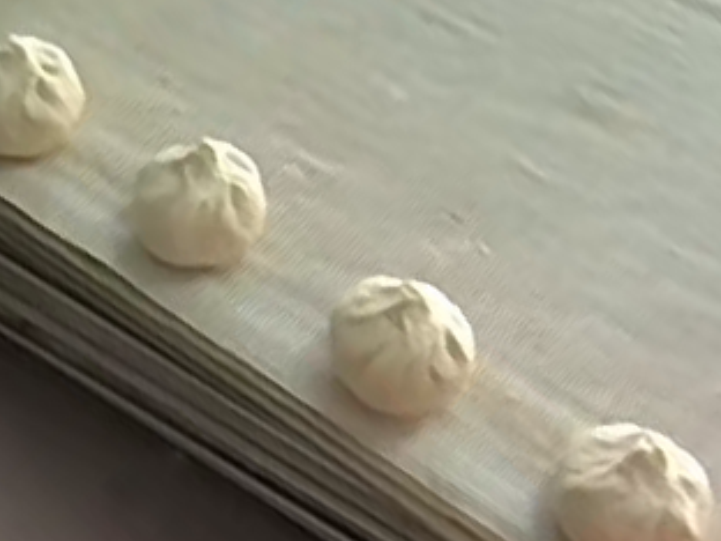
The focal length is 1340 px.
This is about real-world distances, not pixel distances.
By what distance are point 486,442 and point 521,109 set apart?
0.18 m

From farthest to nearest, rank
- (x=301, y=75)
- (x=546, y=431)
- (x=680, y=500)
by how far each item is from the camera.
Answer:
(x=301, y=75), (x=546, y=431), (x=680, y=500)

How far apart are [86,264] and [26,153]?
0.186 feet

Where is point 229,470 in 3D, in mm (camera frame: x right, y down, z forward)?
(-65, 98, 665)

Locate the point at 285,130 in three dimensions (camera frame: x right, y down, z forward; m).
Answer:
(-0.035, -0.065, 0.619)

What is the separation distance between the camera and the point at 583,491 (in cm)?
49.5

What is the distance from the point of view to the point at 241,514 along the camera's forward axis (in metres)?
0.67

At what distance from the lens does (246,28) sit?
0.65 m

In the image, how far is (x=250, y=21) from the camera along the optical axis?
65.3 cm

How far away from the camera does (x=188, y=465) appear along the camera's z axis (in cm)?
67.8

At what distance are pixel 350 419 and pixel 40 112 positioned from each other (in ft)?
0.63

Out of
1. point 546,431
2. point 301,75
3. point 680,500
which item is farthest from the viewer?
point 301,75

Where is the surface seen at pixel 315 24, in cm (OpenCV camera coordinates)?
(-2.3, -12.3, 65.7)

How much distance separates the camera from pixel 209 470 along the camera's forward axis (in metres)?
0.67

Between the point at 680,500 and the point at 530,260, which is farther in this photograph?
the point at 530,260

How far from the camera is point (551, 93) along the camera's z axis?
2.144ft

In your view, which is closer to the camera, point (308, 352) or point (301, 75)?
point (308, 352)

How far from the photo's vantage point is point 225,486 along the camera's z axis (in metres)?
0.67

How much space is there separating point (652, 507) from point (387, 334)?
113 mm

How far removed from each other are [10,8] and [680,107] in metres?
0.34

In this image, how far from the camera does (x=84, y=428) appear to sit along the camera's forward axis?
0.69 m

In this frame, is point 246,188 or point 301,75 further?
point 301,75

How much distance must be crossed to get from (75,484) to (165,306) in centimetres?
16.3
